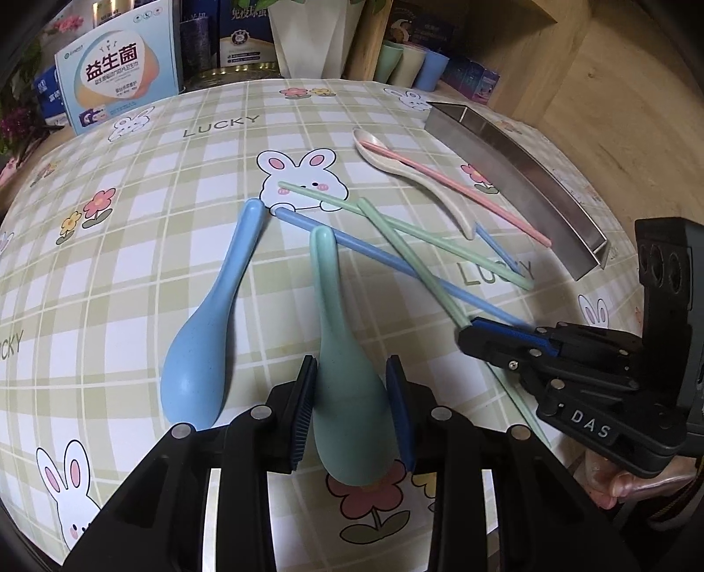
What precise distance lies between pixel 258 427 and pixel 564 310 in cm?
26.1

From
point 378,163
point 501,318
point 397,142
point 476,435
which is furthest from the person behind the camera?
point 397,142

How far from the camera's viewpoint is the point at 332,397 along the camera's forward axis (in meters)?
0.11

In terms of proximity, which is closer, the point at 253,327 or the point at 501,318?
the point at 253,327

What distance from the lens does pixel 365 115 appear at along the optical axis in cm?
29.5

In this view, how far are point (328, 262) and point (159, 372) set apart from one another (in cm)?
12.1

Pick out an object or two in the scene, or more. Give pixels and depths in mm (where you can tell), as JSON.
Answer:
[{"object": "green spoon", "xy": [339, 317], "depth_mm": 144}, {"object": "printed box", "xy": [119, 66]}, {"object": "blue spoon", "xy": [210, 330], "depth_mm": 124}]

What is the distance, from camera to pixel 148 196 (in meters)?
0.18

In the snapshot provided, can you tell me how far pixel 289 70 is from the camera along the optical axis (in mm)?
363

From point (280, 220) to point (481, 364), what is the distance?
0.549 feet

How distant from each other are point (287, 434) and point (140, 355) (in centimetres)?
11.5

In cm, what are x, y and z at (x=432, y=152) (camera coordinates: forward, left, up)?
(27.3, -9.6, 16.3)

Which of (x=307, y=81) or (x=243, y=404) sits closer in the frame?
(x=243, y=404)

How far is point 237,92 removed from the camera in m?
0.30

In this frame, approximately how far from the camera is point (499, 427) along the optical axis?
0.14m

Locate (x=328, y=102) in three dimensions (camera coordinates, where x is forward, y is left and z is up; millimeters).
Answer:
(302, 29, 258)

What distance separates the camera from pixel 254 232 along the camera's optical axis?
0.16m

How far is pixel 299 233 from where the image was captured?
0.590ft
